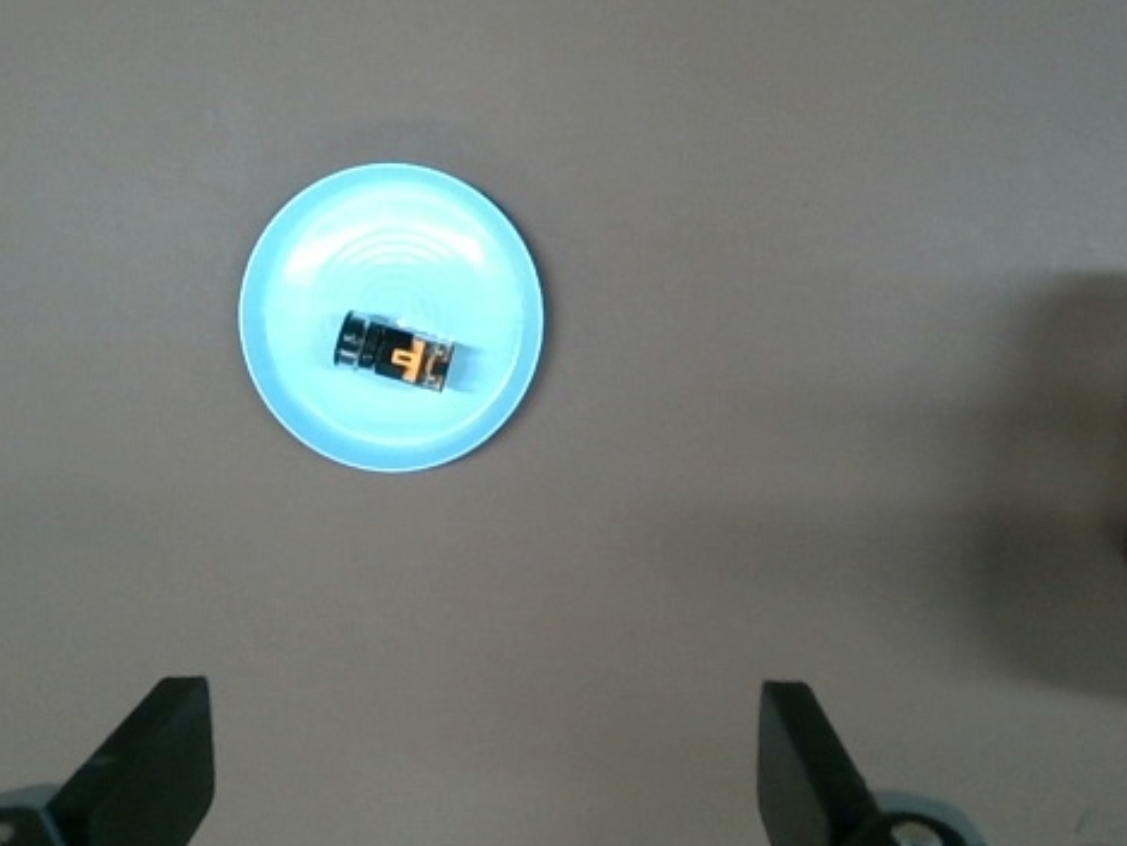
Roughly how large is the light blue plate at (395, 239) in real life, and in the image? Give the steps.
Real size ~ 18.5 cm
Edges: (390, 164), (390, 469)
Size in pixels = 469 - 164 = 305 px
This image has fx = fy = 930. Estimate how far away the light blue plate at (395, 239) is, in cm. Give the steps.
Distance = focal length * real size / size in pixels = 930 * 18.5 / 305 = 56.4 cm
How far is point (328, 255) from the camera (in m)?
0.572
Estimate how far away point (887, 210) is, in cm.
55.4
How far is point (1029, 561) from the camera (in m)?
0.566
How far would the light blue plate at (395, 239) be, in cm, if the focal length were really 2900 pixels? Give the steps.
Distance = focal length * real size / size in pixels = 2900 * 18.5 / 305 = 175.9 cm
